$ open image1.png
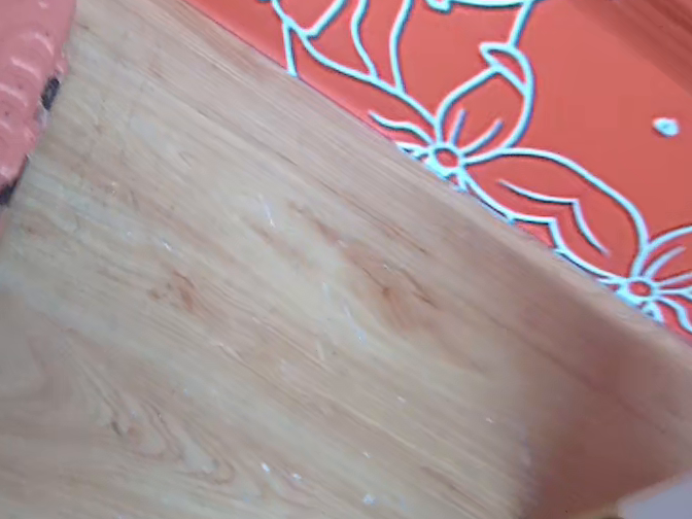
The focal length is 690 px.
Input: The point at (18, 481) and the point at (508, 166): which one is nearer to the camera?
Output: The point at (18, 481).
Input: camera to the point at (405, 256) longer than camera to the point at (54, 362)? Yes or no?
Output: Yes.
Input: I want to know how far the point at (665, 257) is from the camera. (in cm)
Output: 70 centimeters.
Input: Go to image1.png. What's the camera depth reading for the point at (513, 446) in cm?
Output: 49 centimeters.
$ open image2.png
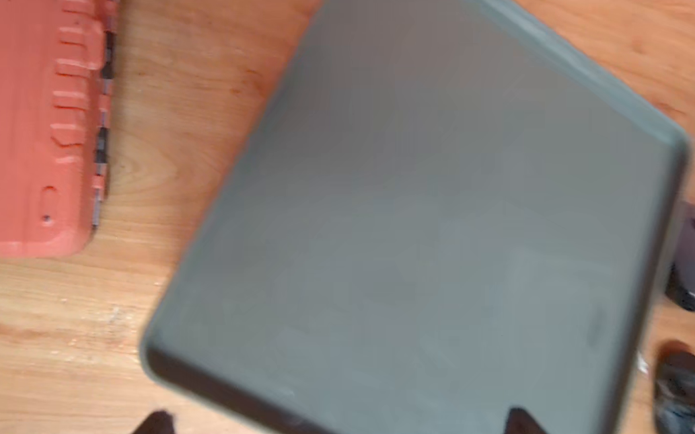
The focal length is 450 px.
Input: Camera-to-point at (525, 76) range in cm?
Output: 22 centimeters.
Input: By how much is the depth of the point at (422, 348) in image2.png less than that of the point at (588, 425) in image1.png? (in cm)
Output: 36 centimeters.
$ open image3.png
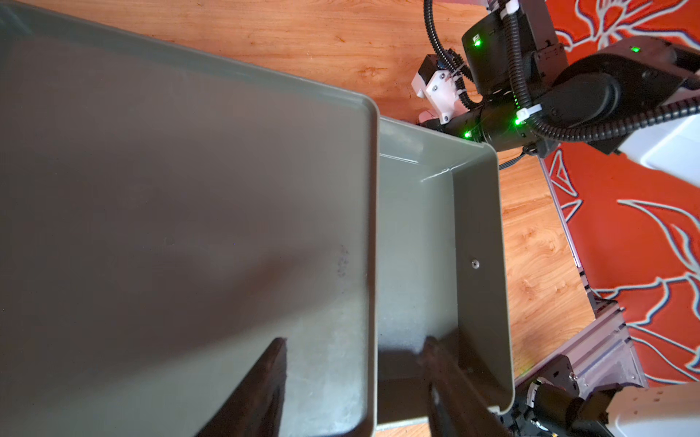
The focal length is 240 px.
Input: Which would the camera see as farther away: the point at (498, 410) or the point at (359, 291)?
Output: The point at (498, 410).
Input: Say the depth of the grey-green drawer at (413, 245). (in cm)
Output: 23 centimeters.
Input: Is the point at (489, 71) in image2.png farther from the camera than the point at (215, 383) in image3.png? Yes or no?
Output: Yes.
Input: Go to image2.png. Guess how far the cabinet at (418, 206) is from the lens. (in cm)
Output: 20 centimeters.
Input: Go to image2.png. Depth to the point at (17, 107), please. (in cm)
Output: 28 centimeters.
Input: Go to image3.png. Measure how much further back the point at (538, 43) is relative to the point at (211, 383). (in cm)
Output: 10 centimeters.
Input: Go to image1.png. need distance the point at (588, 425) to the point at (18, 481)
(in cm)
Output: 41 centimeters.
